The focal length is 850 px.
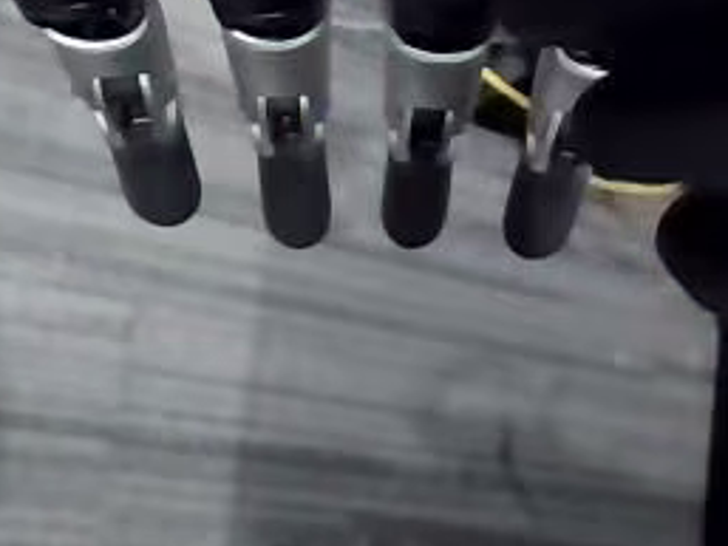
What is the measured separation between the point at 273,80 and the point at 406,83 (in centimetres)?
2.4

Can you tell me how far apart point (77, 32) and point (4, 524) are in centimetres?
53.9

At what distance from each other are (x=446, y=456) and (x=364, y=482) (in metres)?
0.081

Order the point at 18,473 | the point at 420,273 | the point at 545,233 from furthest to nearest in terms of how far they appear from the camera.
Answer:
the point at 420,273 → the point at 18,473 → the point at 545,233

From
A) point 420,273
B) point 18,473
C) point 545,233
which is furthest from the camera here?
point 420,273

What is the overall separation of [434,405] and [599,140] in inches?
26.47

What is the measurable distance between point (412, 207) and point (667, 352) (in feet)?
2.408

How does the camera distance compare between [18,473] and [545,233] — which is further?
[18,473]

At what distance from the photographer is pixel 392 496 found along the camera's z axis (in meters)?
0.697

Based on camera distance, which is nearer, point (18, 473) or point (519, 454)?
point (18, 473)

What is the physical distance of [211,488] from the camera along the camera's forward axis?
2.093 feet

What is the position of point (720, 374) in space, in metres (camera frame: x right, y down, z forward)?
(0.371, 0.107, 0.886)

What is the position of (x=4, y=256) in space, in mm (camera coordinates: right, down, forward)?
(-255, -10, 619)

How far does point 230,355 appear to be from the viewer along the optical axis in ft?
2.191

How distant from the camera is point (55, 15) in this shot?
118 millimetres

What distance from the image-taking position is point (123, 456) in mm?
618

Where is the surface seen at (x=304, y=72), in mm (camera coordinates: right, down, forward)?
(-10, -32, 148)

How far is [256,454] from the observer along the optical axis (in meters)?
0.657

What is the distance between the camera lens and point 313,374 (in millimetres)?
691

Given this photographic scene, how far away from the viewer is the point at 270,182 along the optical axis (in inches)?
6.69

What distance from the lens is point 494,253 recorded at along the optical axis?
2.593ft

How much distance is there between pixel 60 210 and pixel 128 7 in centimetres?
55.4

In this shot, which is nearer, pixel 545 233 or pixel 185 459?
pixel 545 233
